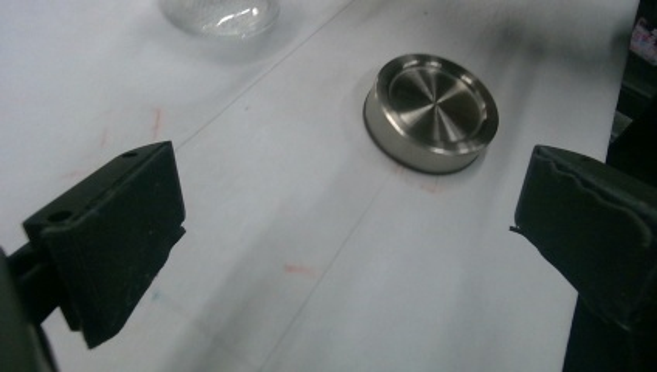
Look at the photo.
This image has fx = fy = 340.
Query: Estimate the camera's range to the round brushed-metal lid at 431,110. A rough figure will do.
Result: 18 centimetres from the camera.
Query: Point 240,36 closer than point 262,211?
Result: no
Query: Work out how far point 447,338 is from point 240,36. A rough figure will do.
Result: Roughly 20 centimetres.
Query: Is it the case that point 581,261 lies farther from the camera than point 414,39?
Result: no
